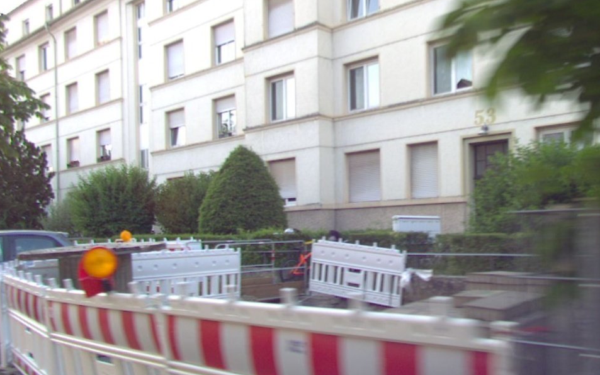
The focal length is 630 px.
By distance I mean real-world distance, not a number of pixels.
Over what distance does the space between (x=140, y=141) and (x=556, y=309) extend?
100 feet

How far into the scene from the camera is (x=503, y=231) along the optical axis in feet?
36.0

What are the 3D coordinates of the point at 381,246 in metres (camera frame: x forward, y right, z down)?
(11.30, 1.50, 1.05)

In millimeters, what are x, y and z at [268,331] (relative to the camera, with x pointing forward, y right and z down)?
(8606, -415, 1934)

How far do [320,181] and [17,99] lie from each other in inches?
412

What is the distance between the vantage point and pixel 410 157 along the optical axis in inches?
773

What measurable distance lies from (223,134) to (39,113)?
13.7 metres

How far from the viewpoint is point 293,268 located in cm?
1356

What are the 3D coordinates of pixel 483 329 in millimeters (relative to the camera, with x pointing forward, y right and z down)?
(8678, 2647, 1975)

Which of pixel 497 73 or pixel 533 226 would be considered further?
pixel 533 226

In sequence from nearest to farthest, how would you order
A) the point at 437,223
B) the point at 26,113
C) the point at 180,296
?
1. the point at 180,296
2. the point at 26,113
3. the point at 437,223

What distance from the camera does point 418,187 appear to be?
19393mm

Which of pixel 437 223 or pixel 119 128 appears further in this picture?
pixel 119 128

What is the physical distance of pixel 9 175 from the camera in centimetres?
3506

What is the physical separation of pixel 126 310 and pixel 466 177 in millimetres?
12154

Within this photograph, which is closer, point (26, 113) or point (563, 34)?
point (563, 34)

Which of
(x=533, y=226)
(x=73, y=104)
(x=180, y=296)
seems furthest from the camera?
(x=73, y=104)

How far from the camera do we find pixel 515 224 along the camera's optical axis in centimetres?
1085

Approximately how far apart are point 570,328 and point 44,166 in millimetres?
36179

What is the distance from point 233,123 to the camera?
27448 millimetres

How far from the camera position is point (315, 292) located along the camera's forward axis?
11887 millimetres

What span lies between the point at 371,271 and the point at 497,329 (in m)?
3.02

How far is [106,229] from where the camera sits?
2237cm
